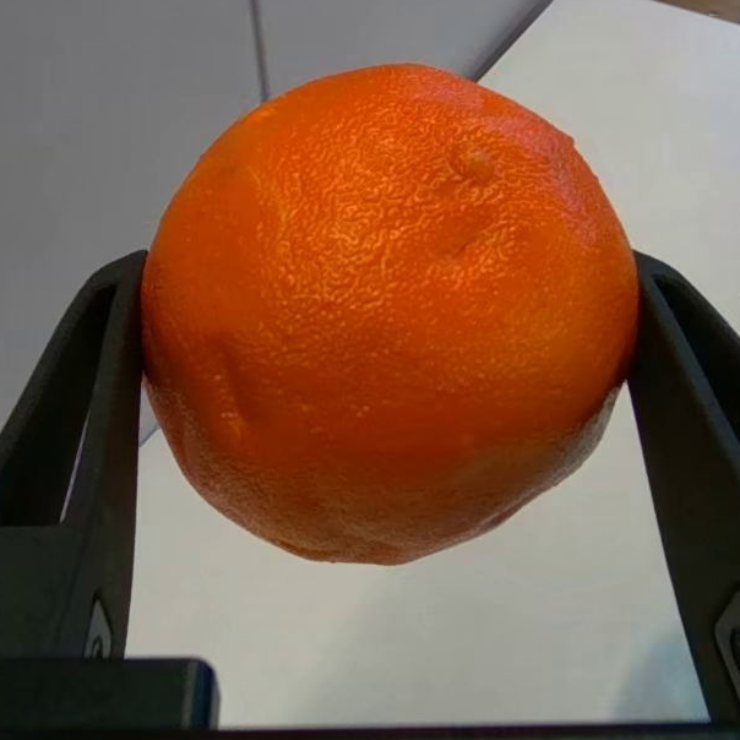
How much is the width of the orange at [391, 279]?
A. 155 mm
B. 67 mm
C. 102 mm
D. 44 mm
B. 67 mm
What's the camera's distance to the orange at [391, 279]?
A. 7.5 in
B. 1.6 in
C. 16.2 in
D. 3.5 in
D. 3.5 in
